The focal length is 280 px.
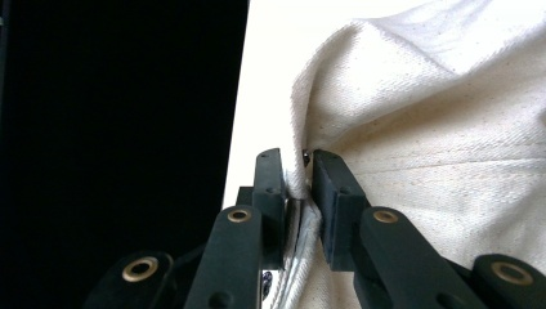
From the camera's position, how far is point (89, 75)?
78.4 centimetres

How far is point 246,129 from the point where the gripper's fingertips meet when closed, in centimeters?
46.2

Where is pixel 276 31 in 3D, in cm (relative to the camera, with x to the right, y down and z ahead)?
(0.8, -22.6, 50.9)

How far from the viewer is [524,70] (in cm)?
14.2

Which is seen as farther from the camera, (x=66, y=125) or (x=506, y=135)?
(x=66, y=125)

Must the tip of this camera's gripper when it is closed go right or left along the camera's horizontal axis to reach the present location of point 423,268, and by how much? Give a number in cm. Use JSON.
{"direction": "right", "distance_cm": 2.2}

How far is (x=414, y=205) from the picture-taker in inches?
6.92

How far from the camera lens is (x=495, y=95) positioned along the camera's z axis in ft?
0.50

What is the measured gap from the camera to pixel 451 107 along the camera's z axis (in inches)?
6.34

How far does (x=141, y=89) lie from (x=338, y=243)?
909mm

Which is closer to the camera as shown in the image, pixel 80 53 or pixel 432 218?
pixel 432 218

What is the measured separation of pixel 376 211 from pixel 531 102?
0.445 feet

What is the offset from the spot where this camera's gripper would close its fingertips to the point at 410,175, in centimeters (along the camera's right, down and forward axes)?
(7.6, 0.4, 6.0)

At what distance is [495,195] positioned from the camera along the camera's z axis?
0.16 metres

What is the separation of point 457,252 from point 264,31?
1.595 feet

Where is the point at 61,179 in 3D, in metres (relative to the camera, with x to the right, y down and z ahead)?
(-0.604, 0.070, 0.795)

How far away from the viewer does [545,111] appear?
143 mm

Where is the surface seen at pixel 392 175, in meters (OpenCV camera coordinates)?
(0.075, 0.013, 0.175)

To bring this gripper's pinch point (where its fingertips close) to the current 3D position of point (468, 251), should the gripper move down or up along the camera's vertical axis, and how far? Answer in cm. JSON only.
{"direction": "down", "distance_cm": 5.1}

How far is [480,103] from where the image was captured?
15.6cm

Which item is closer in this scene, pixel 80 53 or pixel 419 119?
pixel 419 119

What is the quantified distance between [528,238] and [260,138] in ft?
1.36

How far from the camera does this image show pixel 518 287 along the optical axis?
0.06 m

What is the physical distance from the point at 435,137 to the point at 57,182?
0.95 metres

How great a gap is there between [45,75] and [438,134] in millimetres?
938

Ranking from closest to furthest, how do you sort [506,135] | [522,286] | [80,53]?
[522,286]
[506,135]
[80,53]

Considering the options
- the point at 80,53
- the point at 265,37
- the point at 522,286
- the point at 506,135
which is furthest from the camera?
the point at 80,53
